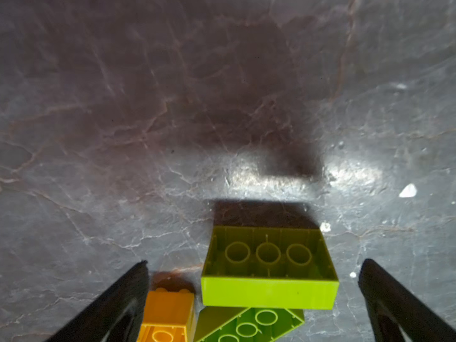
Which is nearest the camera out of the lime green lego at (268, 267) and the yellow lego at (169, 312)? Reply in plain English. The lime green lego is nearer the lens.
Q: distance between the yellow lego at (169, 312) and the lime green lego at (268, 267)? In cm, please. Reply in plain English. Somewhere around 7 cm.
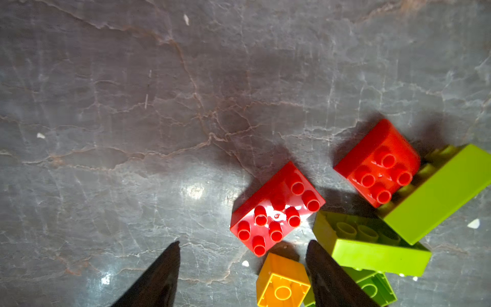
Q: distance between the red oblong plastic brick at (379, 166) and the lime oblong brick at (386, 255)? In cm, please. Reply in plain English. Somewhere around 5 cm.
